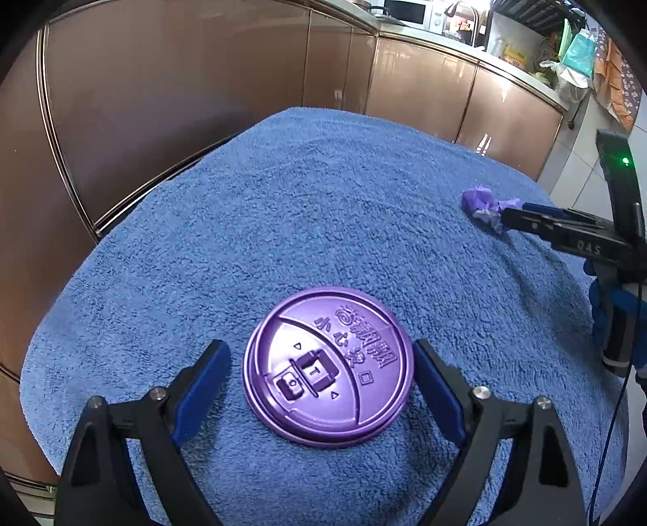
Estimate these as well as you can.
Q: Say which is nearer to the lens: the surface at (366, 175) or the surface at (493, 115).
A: the surface at (366, 175)
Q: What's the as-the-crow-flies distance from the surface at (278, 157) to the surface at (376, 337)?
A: 0.238 meters
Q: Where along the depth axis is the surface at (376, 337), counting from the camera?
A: 0.109 meters
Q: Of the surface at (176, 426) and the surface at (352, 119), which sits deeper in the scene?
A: the surface at (352, 119)
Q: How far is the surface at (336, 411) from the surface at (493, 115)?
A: 1.224 meters
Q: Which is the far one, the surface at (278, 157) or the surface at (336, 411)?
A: the surface at (278, 157)
